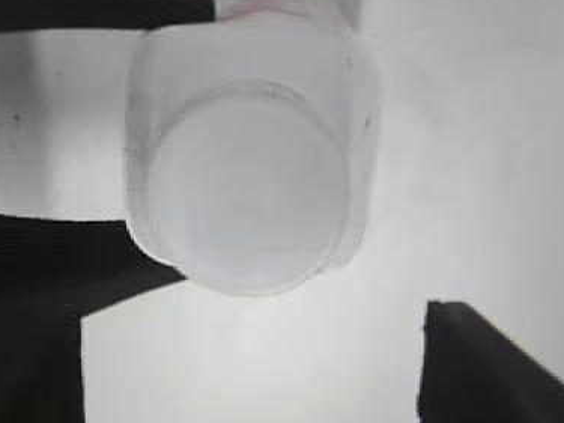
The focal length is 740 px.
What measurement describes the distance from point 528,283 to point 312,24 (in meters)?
0.152

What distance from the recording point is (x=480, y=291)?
27.3cm

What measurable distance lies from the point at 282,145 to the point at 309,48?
0.032 m

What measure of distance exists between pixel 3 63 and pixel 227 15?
0.116m

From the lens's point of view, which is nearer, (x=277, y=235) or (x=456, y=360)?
(x=456, y=360)

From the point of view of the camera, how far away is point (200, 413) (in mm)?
299

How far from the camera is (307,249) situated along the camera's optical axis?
0.138 m

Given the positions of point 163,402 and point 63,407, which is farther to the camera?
point 163,402

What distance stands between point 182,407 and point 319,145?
0.193m

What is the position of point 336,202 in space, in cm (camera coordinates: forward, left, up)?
(13.5, -1.0, 0.2)

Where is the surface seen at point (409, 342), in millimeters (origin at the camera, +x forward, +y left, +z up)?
(283, -48, -50)

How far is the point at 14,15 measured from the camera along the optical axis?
0.147 m

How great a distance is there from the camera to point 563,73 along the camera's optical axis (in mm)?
241

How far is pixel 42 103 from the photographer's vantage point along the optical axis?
0.828 ft

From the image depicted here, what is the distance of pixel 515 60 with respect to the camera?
240mm

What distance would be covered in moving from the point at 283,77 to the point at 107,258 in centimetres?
6.5

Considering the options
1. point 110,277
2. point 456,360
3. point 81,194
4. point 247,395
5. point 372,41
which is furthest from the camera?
point 247,395

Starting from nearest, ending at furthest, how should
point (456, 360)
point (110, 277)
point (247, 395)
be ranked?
point (456, 360) < point (110, 277) < point (247, 395)

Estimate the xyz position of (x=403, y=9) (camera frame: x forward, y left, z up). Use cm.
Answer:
(23.5, -3.8, 6.4)

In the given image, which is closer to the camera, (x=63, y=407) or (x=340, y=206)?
(x=63, y=407)

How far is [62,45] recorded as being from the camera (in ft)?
0.801

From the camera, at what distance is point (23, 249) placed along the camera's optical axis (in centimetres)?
18.5
